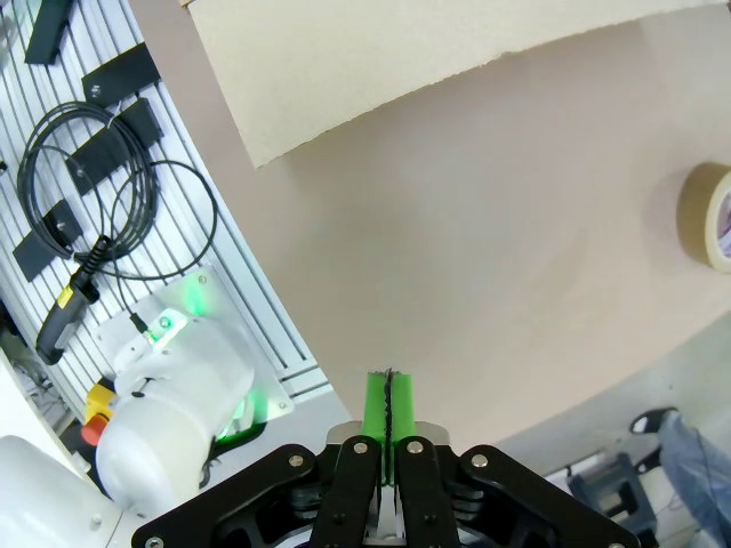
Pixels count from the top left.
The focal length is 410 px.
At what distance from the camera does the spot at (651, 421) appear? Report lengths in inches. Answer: 55.8 in
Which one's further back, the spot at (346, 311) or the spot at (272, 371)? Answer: the spot at (272, 371)
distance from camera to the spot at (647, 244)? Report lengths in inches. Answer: 13.8 in
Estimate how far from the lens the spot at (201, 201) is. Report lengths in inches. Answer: 18.9 in
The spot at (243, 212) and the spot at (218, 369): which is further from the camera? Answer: the spot at (218, 369)
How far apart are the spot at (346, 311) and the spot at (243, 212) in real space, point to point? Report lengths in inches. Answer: 4.9 in
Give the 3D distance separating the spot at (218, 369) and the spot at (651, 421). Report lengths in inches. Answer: 69.4 in
